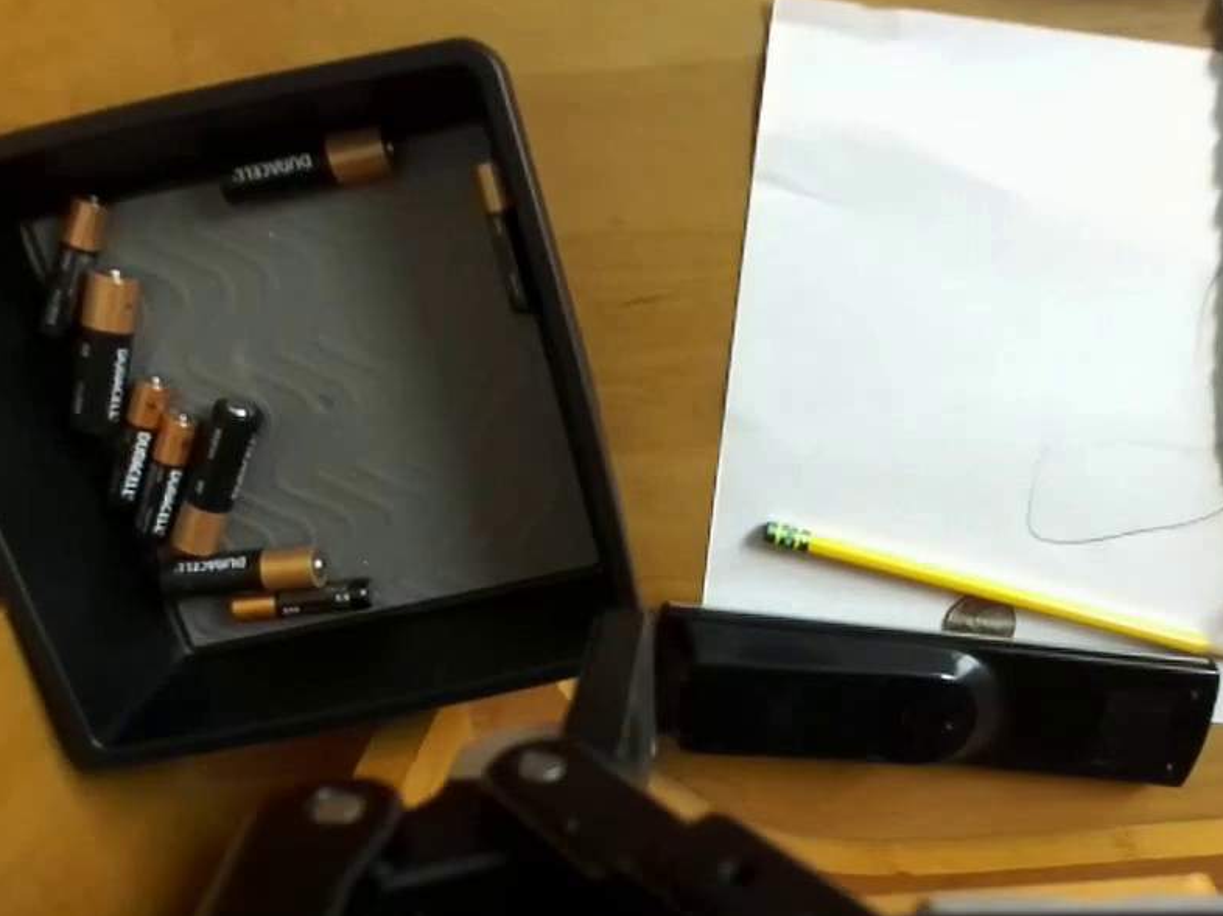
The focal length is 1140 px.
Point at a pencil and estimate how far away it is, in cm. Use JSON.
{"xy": [786, 537], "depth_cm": 37.1}
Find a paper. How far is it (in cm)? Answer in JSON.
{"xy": [973, 425], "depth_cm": 36.0}
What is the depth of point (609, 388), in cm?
35.7
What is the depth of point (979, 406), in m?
0.36
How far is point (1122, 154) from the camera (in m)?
0.33
